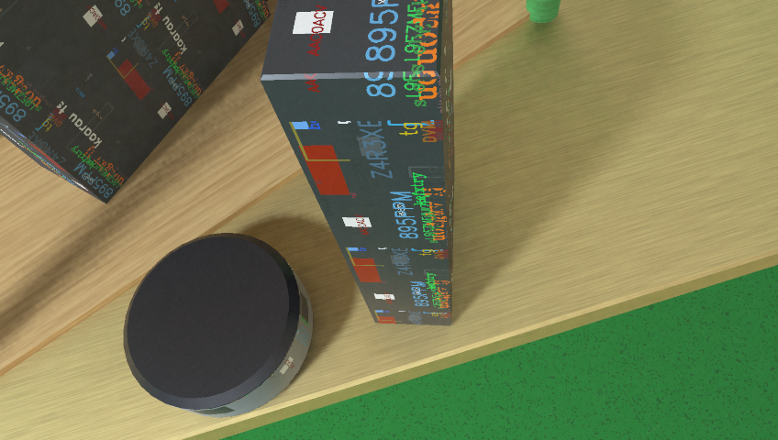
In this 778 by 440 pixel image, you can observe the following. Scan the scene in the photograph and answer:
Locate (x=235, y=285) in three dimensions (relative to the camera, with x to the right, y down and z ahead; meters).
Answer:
(-0.072, 0.031, 0.261)

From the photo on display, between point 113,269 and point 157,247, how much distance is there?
0.086 feet

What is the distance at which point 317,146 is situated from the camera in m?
0.139

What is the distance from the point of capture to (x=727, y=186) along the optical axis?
11.54 inches

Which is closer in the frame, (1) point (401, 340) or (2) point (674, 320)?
(1) point (401, 340)

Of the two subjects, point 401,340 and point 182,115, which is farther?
point 182,115

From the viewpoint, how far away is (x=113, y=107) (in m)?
0.301

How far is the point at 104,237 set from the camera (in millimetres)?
316

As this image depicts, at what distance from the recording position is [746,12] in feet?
1.127

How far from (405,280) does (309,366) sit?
85 millimetres

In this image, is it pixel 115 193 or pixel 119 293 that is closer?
pixel 119 293

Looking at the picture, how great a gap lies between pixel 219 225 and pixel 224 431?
0.110 metres

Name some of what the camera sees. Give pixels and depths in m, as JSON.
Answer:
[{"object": "box", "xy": [374, 139], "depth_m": 0.135}]

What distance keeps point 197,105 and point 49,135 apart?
0.096m

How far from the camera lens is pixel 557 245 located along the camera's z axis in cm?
28.9

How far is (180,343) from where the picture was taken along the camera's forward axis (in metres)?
0.251

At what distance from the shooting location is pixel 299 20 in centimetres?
12.3

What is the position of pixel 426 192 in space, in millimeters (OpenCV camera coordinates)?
(10, -8, 156)
